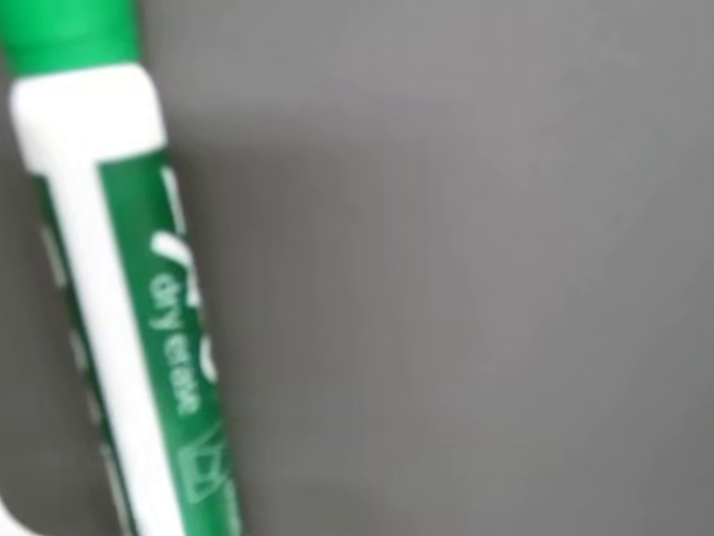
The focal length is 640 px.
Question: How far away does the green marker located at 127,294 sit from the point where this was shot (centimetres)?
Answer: The depth is 7.4 cm.

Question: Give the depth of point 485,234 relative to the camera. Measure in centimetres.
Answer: Estimated at 8.3 cm.

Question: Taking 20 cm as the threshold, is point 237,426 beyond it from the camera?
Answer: No

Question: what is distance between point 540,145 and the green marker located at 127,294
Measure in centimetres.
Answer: About 5.3 cm.

